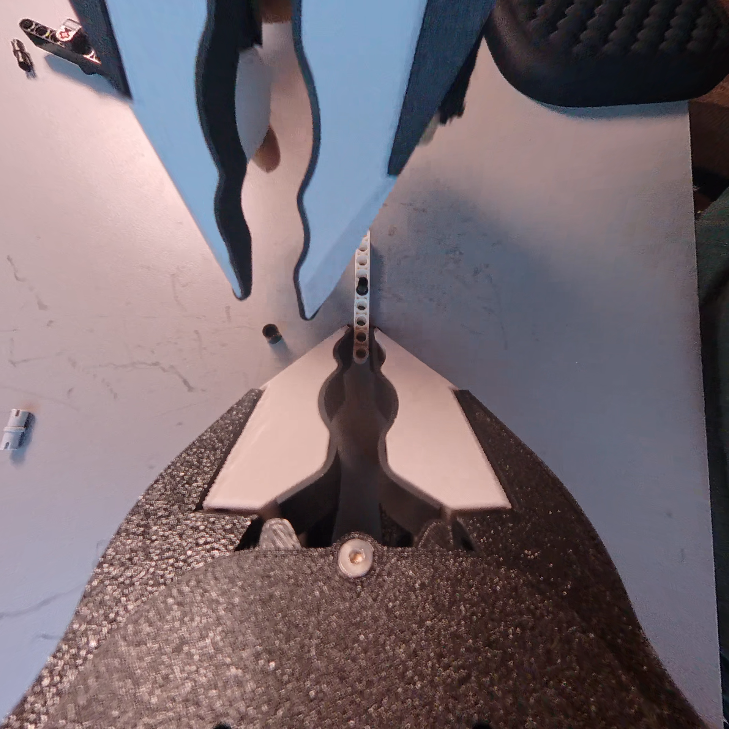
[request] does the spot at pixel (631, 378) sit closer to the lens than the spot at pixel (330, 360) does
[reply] No
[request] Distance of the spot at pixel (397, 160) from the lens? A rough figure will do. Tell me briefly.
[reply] Its depth is about 8cm.
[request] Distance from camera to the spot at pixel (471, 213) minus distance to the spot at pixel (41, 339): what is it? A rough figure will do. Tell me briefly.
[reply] It's 4cm deeper.
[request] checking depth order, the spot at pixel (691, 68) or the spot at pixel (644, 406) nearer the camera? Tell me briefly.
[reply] Closer: the spot at pixel (644, 406)
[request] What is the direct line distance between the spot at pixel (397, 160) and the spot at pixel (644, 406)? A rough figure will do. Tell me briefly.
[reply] I'd say 18cm.
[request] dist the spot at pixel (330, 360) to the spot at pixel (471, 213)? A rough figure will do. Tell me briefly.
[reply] I get 13cm.
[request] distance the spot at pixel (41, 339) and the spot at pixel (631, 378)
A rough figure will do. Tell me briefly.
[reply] That's roughly 29cm.
